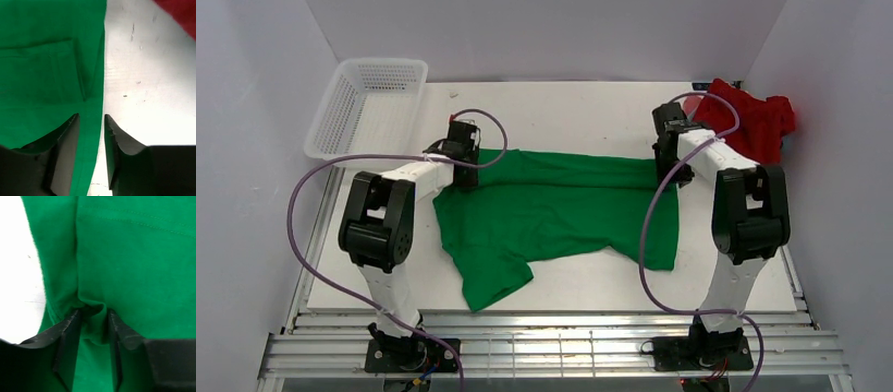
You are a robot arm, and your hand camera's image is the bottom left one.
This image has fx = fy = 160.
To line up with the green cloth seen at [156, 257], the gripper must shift right.
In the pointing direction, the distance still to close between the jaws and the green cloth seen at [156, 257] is 28 mm.
